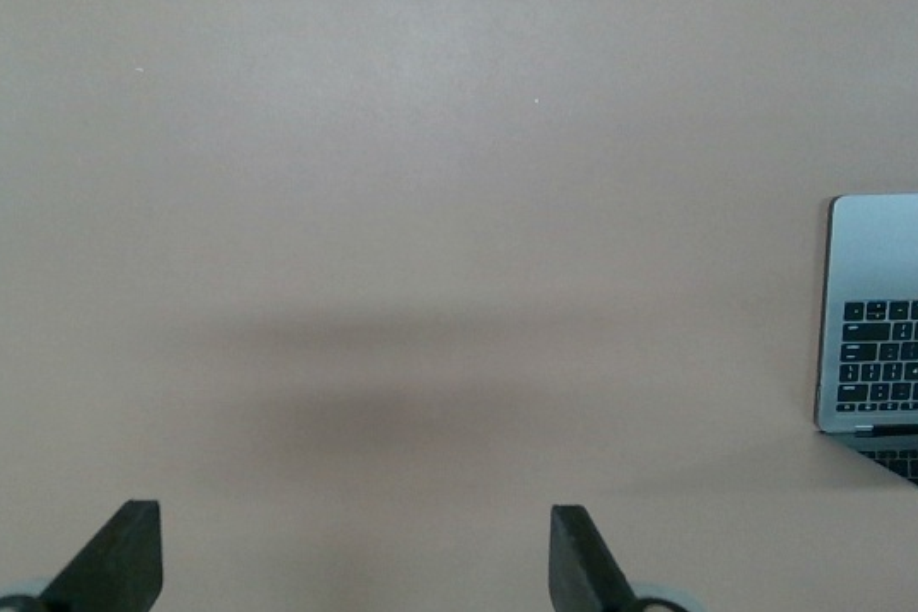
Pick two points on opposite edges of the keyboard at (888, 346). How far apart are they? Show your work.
Physical size: about 9.9 cm
Edges: (888, 301), (888, 411)
Size in the image = 411 - 301 = 110 px
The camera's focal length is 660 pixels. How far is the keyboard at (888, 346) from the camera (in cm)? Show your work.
Depth = focal length * physical size / size in the image = 660 * 9.9 / 110 = 59.4 cm
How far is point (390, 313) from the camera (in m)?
0.577
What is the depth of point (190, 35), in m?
0.542
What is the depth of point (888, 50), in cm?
53.8
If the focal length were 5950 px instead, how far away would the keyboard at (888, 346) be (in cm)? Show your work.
Depth = focal length * physical size / size in the image = 5950 * 9.9 / 110 = 535.5 cm
